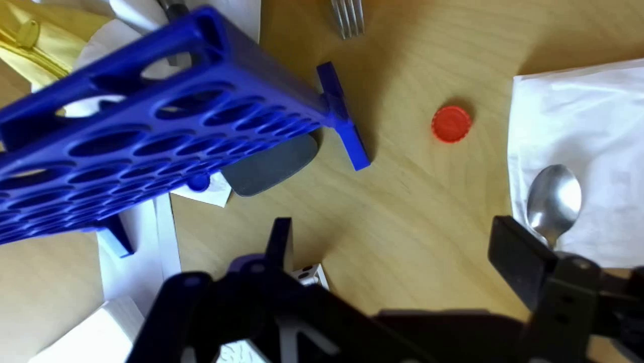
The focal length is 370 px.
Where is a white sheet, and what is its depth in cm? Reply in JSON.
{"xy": [583, 121], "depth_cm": 29.5}
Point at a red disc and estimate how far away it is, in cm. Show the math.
Position in the image: (451, 123)
Edge pixels: (442, 142), (459, 106)
Span in pixels = √((459 − 442)² + (142 − 106)²) = 40 px
Physical span ≈ 3.3 cm
Depth = focal length × physical span ÷ span in pixels = 370 × 3.3 ÷ 40 = 30.5 cm
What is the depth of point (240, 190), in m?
0.350
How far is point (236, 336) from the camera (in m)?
0.115
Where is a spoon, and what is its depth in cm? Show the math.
Position in the image: (554, 198)
Edge pixels: (530, 187), (575, 220)
Span in pixels = √((575 − 530)² + (220 − 187)²) = 56 px
Physical span ≈ 4.3 cm
Depth = focal length × physical span ÷ span in pixels = 370 × 4.3 ÷ 56 = 28.4 cm
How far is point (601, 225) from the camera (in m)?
0.298
